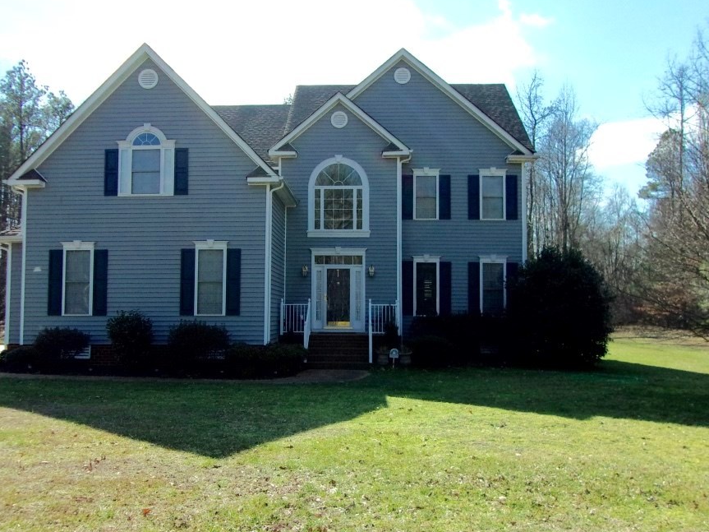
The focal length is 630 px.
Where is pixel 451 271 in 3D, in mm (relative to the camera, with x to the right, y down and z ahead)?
(3145, 187, 20494)

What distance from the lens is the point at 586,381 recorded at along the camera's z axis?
15.4 m

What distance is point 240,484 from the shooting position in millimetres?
6099

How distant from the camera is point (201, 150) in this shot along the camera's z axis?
17.0m

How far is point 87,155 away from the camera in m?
17.1

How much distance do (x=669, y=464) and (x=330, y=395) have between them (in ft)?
21.3

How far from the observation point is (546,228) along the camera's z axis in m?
43.8

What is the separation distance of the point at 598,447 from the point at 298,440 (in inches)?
152

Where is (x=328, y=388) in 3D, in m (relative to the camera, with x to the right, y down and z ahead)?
(-0.57, 2.64, 13.52)

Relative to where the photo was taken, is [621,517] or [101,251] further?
[101,251]

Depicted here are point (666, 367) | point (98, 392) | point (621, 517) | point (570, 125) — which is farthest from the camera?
point (570, 125)

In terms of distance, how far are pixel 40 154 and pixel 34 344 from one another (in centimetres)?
522

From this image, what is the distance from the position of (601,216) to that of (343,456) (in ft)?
153

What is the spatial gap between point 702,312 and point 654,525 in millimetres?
7718

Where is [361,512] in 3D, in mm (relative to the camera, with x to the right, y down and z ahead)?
(63, 2124, 5406)

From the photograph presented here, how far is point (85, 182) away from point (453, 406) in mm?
11894

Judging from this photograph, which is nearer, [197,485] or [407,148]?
[197,485]

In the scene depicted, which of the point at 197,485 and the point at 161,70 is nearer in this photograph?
the point at 197,485

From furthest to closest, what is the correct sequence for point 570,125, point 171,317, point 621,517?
point 570,125
point 171,317
point 621,517

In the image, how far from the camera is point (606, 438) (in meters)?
8.74

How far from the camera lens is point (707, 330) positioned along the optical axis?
1139cm

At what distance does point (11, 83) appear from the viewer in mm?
38691

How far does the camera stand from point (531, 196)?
39186 mm
